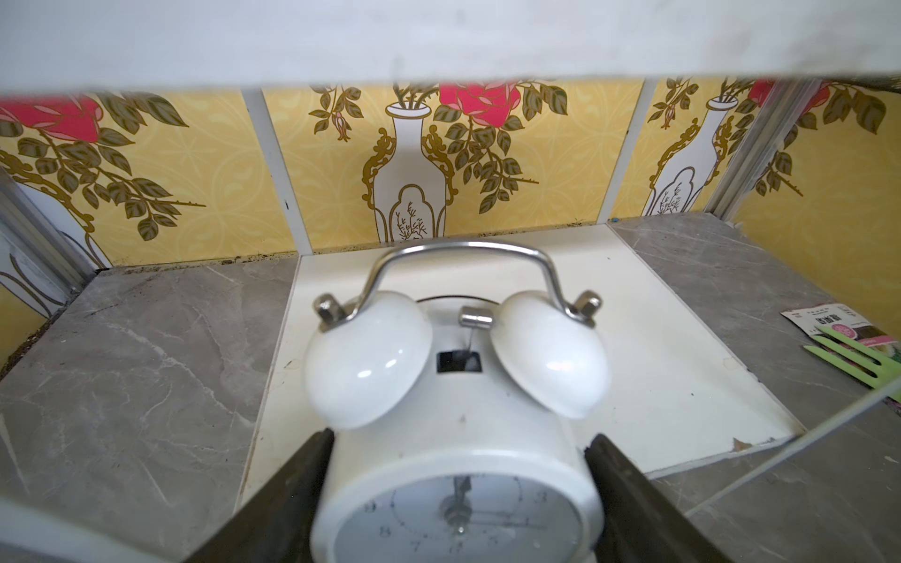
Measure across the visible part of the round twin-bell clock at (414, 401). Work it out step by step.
Actual size ≈ 6.8 cm
Opposite edges: (311, 401), (598, 401)
Size in the image = 598 − 311 = 287 px
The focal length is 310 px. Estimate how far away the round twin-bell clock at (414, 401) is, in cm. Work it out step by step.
Distance from the camera = focal length × actual size / size in the image = 310 × 6.8 / 287 = 7.3 cm
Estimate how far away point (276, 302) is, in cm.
44.9
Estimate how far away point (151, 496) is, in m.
0.28
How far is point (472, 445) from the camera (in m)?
0.07
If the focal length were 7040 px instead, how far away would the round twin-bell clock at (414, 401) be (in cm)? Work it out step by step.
Distance from the camera = focal length × actual size / size in the image = 7040 × 6.8 / 287 = 166.8 cm
